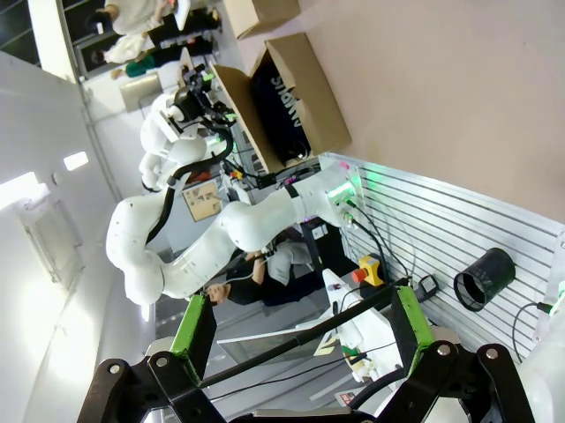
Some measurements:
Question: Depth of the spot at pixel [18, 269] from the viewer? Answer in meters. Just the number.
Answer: 1.755

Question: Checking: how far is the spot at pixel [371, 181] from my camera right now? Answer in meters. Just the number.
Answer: 0.857

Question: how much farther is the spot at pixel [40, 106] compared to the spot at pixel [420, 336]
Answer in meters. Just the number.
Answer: 2.880

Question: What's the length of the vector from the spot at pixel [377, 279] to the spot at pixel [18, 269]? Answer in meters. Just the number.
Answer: 2.357

